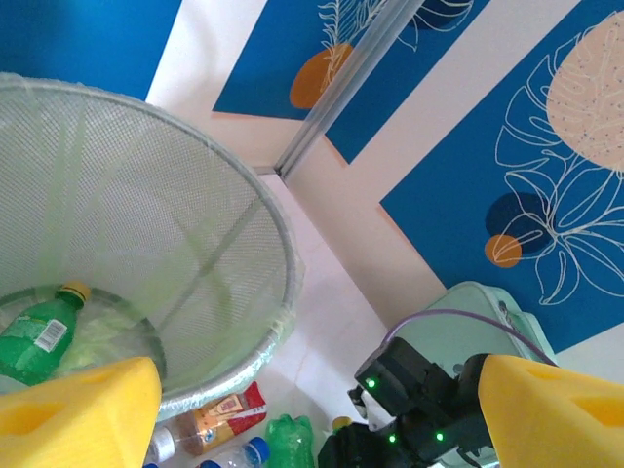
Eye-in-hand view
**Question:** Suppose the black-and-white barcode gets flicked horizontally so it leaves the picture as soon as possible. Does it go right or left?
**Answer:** Left

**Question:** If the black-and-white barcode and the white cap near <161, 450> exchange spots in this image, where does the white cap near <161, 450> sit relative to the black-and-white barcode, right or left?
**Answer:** Left

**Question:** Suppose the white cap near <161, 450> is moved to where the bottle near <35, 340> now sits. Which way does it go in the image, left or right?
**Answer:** Left

